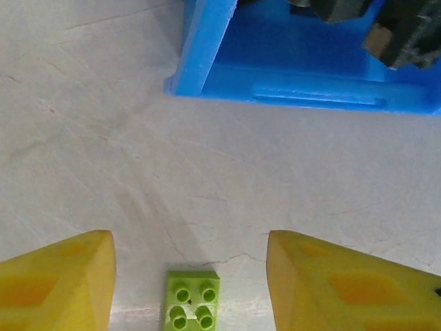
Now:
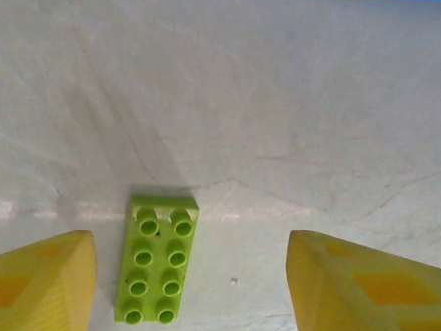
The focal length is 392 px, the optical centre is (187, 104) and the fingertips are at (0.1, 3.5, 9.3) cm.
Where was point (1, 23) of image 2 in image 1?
[73, 149]
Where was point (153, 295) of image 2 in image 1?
out of view
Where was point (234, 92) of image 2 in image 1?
[238, 185]
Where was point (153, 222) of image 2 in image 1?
[186, 291]
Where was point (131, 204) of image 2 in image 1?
[167, 278]
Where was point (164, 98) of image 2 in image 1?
[187, 193]
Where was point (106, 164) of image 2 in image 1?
[147, 247]
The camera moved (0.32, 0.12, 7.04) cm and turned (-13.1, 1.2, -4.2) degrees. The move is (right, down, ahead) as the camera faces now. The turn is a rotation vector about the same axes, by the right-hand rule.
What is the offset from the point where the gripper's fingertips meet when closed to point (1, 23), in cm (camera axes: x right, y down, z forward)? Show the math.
Same point in image 1: (73, 149)
Lens distortion: small
Corrected for the turn = (73, 149) rotated by (13.1, -1.2, 4.2) degrees = (64, 50)
Shift in x = 64 - 1 = 63 px
Pixels from centre = 64 - 187 = -123 px
Depth = (focal length × move right - pixels from centre × move ahead) / shift = (392 × 0.32 - (-123) × 7.04) / 63 = (125.44 - (-865.92)) / 63 = 991.36 / 63 = 15.7 cm
Right of the camera = (x - centre x) × depth / focal length = (1 - 187) × 15.7 / 392 = -7.4 cm
Down from the camera = (y - centre y) × depth / focal length = (23 - 104) × 15.7 / 392 = -3.2 cm
From the fingertips = (right, down, depth) - fingertips = (-7.4, -3.2, 15.7) - (0.1, 3.5, 9.3) = (-7.5, -6.7, 6.4) cm
Between the fingers? no
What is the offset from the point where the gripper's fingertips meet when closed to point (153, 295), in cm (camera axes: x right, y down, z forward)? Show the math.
Same point in image 1: out of view, so can't triangulate
Estimated depth ≈ 18.7 cm
Right of the camera = (x - centre x) × depth / focal length = (153 - 187) × 18.7 / 392 = -1.6 cm
Down from the camera = (y - centre y) × depth / focal length = (295 - 104) × 18.7 / 392 = 9.1 cm
From the fingertips = (right, down, depth) - fingertips = (-1.6, 9.1, 18.7) - (0.1, 3.5, 9.3) = (-1.7, 5.6, 9.4) cm
Between the fingers? no
